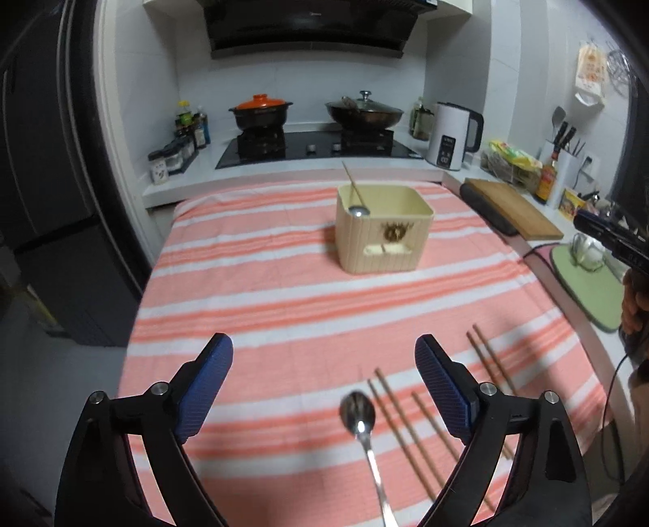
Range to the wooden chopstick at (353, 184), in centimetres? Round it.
47 centimetres or so.
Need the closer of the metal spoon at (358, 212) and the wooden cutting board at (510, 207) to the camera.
It's the metal spoon.
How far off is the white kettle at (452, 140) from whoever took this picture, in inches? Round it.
That's 28 inches.
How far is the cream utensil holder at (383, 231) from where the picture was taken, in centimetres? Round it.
Roughly 40 centimetres from the viewpoint.
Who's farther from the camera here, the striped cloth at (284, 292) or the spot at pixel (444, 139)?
Looks like the spot at pixel (444, 139).
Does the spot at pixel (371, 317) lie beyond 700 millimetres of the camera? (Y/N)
N
